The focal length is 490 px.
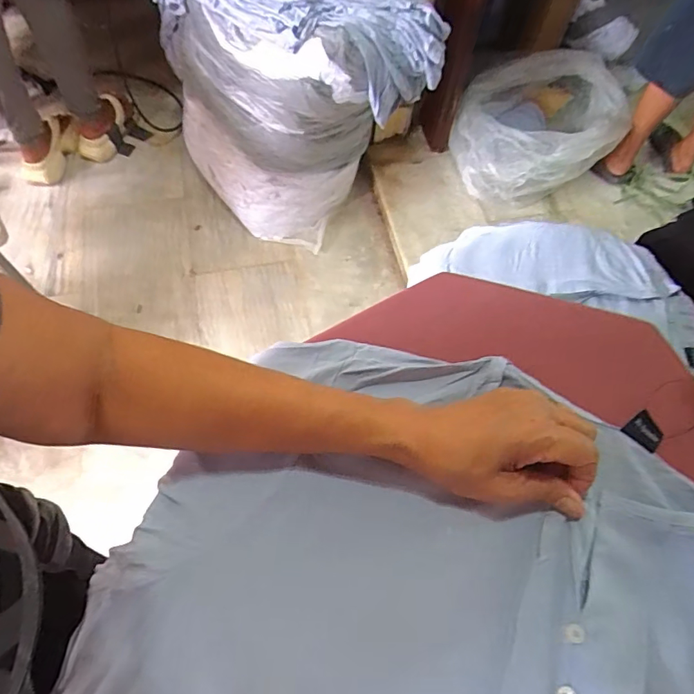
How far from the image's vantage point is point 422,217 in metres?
1.478

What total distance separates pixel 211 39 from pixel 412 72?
1.546 feet

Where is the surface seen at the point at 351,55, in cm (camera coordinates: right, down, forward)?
(1.0, -61.2, 102.5)

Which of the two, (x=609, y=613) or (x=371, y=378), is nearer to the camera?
(x=609, y=613)

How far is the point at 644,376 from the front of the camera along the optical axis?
393 millimetres

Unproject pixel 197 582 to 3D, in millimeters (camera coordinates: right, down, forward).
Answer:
(-95, 149, 310)

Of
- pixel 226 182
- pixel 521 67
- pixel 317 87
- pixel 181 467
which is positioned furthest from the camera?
pixel 521 67

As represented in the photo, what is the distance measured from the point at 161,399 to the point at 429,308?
0.236 meters

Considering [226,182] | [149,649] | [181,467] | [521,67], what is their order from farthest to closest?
[521,67]
[226,182]
[181,467]
[149,649]

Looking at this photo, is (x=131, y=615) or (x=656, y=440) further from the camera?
(x=656, y=440)

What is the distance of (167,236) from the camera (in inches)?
57.78

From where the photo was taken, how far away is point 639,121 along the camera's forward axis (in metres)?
1.520

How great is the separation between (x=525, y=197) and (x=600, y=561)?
4.590 ft

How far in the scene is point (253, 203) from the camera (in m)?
1.388

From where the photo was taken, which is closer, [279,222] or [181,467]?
[181,467]

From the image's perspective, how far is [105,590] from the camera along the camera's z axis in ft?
0.989

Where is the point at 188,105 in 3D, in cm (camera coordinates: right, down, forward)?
(-45.3, -68.9, 139.6)

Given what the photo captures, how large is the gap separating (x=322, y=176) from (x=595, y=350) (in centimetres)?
112.3

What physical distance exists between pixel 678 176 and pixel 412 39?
3.789 ft

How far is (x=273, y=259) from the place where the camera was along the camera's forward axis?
1444 millimetres

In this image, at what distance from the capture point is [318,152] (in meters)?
1.259

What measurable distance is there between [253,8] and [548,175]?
0.936 meters

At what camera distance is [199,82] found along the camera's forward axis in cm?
127.8
